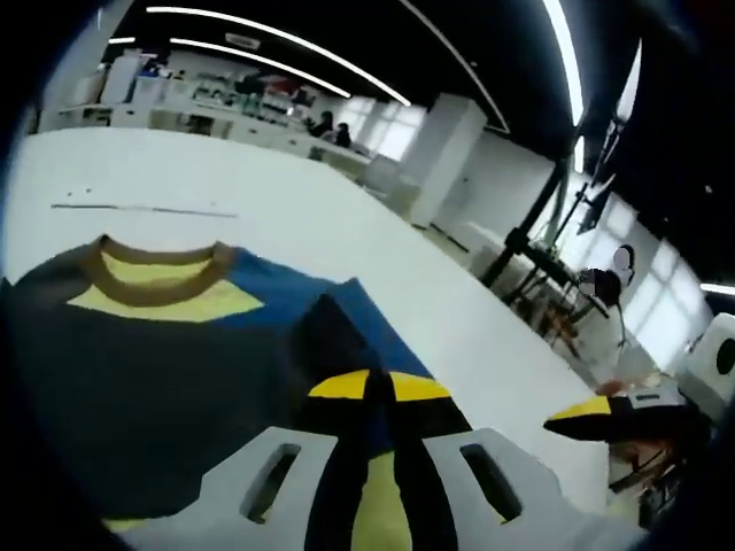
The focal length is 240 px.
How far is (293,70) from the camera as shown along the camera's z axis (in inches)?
157.19

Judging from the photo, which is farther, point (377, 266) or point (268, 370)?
point (377, 266)

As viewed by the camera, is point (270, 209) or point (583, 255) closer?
point (270, 209)

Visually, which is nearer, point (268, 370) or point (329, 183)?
point (268, 370)

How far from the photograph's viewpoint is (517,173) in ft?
12.678

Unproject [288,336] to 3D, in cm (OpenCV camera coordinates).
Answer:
(-5.9, 4.5, 14.9)

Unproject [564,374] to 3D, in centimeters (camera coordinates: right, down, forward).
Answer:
(32.1, 18.1, 29.8)

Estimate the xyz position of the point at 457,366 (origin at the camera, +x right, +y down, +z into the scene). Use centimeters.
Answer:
(7.6, 9.3, 21.1)

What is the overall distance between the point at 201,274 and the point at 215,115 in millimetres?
2185

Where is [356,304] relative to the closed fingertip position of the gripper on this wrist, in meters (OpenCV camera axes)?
(-0.016, -0.020, 0.087)

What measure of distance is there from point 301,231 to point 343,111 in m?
6.562

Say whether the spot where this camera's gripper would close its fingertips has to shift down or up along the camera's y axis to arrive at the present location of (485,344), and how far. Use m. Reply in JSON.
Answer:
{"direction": "down", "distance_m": 0.043}

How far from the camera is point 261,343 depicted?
0.134m

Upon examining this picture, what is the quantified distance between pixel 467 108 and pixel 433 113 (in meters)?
0.712

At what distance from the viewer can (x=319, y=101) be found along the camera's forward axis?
16.143ft

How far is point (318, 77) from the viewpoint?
4.453m

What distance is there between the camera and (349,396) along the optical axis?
0.275 feet

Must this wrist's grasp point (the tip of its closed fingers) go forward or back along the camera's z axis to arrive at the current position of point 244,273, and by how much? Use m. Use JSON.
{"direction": "forward", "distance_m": 0.055}

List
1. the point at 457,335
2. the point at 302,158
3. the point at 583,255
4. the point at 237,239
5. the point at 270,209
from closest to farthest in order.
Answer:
the point at 237,239
the point at 457,335
the point at 270,209
the point at 302,158
the point at 583,255

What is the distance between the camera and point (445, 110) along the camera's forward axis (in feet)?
12.019

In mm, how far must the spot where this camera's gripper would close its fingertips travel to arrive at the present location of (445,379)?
98

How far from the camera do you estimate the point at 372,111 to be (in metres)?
5.122

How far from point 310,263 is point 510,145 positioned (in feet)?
17.008

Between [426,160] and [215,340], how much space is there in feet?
14.536

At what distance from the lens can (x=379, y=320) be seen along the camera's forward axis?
0.204 metres

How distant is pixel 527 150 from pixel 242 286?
5.199 metres

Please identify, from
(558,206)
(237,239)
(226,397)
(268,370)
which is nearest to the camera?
(226,397)
